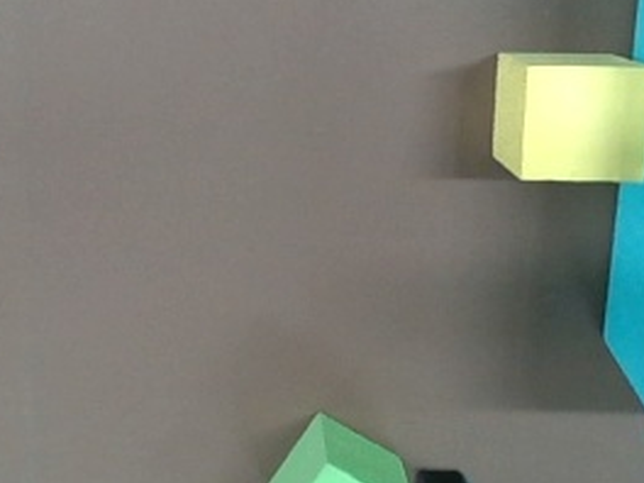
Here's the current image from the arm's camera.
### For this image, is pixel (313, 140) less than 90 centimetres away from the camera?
yep

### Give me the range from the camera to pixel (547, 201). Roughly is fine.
It's 57 centimetres away.

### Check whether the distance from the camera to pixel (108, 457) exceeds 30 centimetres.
yep

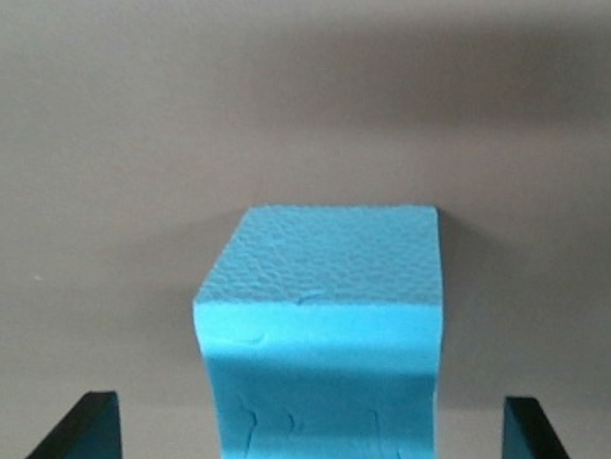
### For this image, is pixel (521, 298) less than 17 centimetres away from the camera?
nope

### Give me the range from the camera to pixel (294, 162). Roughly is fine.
It's 21 centimetres away.

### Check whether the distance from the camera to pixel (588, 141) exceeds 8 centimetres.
yep

